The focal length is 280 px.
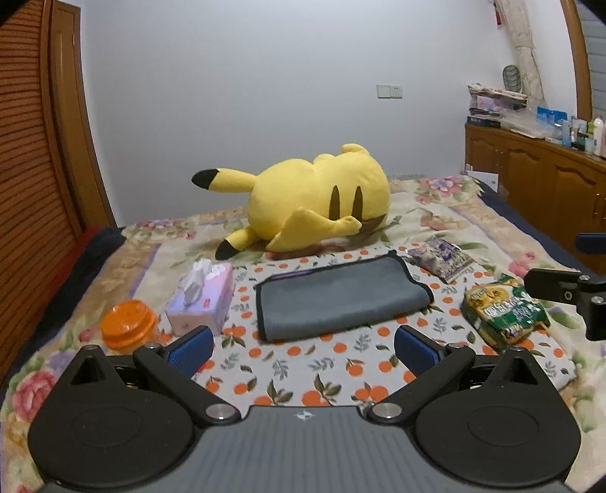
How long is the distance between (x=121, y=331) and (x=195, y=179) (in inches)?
19.58

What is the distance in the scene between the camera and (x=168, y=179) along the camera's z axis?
5.338 feet

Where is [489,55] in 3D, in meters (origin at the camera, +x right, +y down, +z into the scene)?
(1.359, -1.546, 1.319)

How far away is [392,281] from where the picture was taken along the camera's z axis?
524mm

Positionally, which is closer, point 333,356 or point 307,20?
point 333,356

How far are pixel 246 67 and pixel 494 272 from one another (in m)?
1.635

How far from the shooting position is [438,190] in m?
0.994

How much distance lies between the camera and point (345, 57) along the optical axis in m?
1.373

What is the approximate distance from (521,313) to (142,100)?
6.658 feet

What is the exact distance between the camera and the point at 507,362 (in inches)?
2.86

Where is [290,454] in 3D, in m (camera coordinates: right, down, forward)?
(-0.003, 0.038, 0.046)

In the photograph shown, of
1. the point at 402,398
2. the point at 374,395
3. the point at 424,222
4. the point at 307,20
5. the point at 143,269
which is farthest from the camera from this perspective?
the point at 307,20

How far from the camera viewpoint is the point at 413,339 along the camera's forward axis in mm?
120

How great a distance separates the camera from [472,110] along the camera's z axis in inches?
59.86

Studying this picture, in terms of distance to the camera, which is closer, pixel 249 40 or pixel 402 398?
pixel 402 398

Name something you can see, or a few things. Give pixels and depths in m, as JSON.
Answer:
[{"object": "big yellow plush", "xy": [318, 201], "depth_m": 0.694}, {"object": "wooden cabinet", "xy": [538, 178], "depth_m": 1.073}, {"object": "grey towel", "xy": [341, 298], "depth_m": 0.497}, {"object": "purple snack bag", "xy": [441, 258], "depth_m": 0.547}, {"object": "orange-print cloth", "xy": [303, 376], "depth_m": 0.373}, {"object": "orange-lidded jar", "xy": [129, 324], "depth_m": 0.288}]

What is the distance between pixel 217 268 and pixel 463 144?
76.75 inches

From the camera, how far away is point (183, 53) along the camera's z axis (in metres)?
1.235
